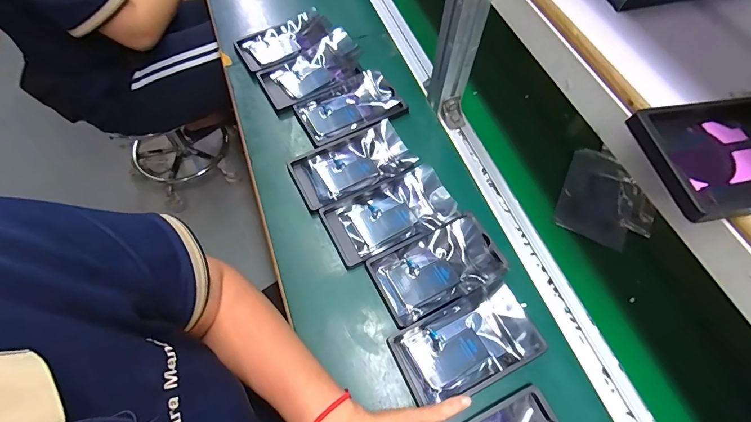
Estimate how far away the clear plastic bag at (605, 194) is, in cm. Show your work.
Opposite edges: (564, 180), (654, 219)
True span ≈ 14.0 cm
Apparent span = sqrt((654 - 564)^2 + (219 - 180)^2) = 98 px
Focal length ≈ 370 px
Depth = focal length * true span / apparent span = 370 * 14.0 / 98 = 52.9 cm
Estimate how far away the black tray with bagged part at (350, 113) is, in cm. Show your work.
Opposite edges: (306, 131), (393, 88)
True span ≈ 15.3 cm
Apparent span = sqrt((393 - 306)^2 + (131 - 88)^2) = 97 px
Depth = focal length * true span / apparent span = 370 * 15.3 / 97 = 58.4 cm
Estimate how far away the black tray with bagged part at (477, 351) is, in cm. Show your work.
Opposite edges: (405, 379), (525, 312)
True span ≈ 15.7 cm
Apparent span = sqrt((525 - 405)^2 + (379 - 312)^2) = 137 px
Depth = focal length * true span / apparent span = 370 * 15.7 / 137 = 42.4 cm
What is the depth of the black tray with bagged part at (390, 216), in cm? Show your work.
Opposite edges: (333, 241), (446, 189)
True span ≈ 16.6 cm
Apparent span = sqrt((446 - 333)^2 + (241 - 189)^2) = 124 px
Depth = focal length * true span / apparent span = 370 * 16.6 / 124 = 49.5 cm
